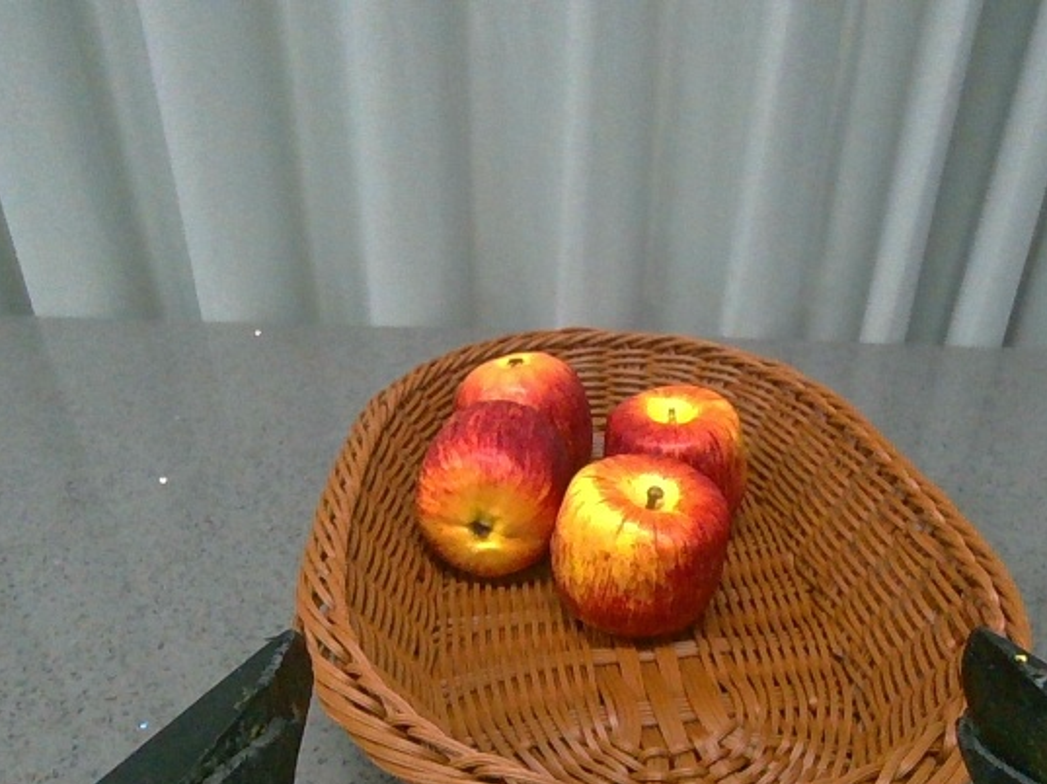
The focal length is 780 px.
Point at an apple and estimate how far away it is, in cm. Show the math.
Pixel: (642, 527)
Edge pixels: (619, 635), (658, 458)
Size in pixels = √((658 − 619)² + (635 − 458)²) = 181 px
True size ≈ 7.0 cm
Depth = focal length × true size / size in pixels = 780 × 7.0 / 181 = 30.2 cm
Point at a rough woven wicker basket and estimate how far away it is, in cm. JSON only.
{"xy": [698, 769], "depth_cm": 25.5}
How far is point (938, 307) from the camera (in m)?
0.670
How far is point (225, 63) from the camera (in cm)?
58.7
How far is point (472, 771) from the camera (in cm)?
18.6
